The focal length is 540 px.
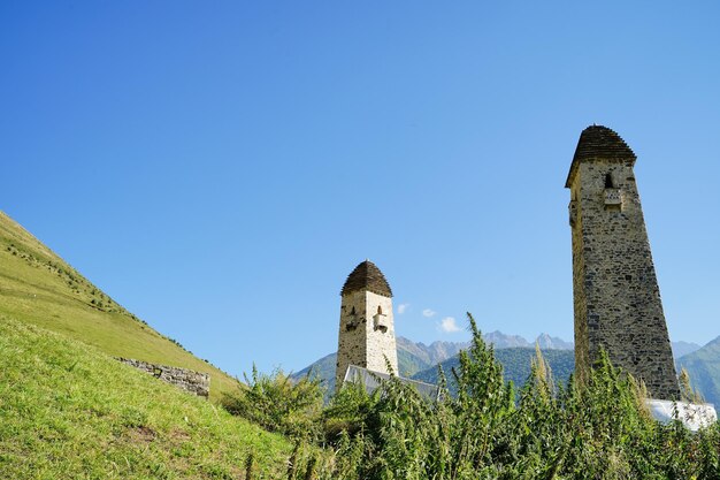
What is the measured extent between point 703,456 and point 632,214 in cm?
1549

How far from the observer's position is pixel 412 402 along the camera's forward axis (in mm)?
5469

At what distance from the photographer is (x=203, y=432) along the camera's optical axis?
31.6 ft

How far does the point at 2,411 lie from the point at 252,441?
437cm

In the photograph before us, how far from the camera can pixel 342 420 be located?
43.3 ft

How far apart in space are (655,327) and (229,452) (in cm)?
1521

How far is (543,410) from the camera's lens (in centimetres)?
627

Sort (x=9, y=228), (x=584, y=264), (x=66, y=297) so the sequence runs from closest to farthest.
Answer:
(x=584, y=264) → (x=66, y=297) → (x=9, y=228)

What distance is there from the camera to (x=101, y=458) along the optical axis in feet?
23.5

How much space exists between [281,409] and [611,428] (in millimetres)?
9342

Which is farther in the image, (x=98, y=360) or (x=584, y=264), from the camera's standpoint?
(x=584, y=264)

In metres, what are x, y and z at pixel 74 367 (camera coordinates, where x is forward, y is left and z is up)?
(10.35, 5.52, -2.47)

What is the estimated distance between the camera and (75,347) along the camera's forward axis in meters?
12.2

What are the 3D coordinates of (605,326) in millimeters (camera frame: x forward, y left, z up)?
(18328, -8404, -2952)

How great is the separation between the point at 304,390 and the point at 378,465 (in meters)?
9.75

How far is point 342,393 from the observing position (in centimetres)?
1491

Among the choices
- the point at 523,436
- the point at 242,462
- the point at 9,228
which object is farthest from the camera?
the point at 9,228

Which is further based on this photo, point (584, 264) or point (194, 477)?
point (584, 264)

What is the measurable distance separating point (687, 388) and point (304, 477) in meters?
9.94

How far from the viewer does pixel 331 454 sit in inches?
192

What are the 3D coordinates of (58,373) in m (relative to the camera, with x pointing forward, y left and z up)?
(9.68, 5.46, -2.41)

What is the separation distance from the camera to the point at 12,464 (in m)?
6.35

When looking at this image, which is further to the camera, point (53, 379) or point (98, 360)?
point (98, 360)
